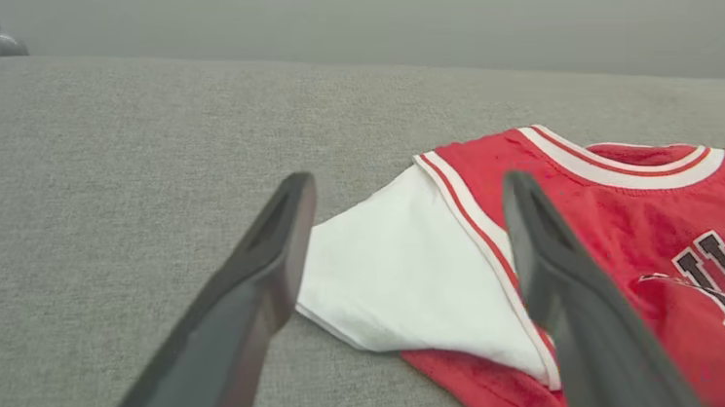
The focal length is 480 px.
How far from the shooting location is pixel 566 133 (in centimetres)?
34.9

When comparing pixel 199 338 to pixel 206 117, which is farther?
pixel 206 117

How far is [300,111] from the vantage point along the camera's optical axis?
13.10 inches

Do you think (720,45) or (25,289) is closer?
(25,289)

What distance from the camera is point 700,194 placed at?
0.909 ft

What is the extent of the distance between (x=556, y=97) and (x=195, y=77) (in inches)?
11.70

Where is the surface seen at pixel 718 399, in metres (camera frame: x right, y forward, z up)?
(0.126, 0.165, -0.070)

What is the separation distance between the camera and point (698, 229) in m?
0.24

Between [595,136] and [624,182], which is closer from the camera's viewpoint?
[624,182]

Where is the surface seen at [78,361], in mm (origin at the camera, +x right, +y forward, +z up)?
(-113, 199, -63)

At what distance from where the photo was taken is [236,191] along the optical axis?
26.9 cm

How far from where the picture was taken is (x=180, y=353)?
6.8 cm

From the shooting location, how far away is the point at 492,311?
215 mm

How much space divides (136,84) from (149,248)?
0.16 m

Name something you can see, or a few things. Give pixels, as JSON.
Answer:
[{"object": "garment", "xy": [691, 279]}]

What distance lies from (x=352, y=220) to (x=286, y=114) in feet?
0.36

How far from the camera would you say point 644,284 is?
0.22 metres

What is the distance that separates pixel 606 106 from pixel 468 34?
0.926 ft
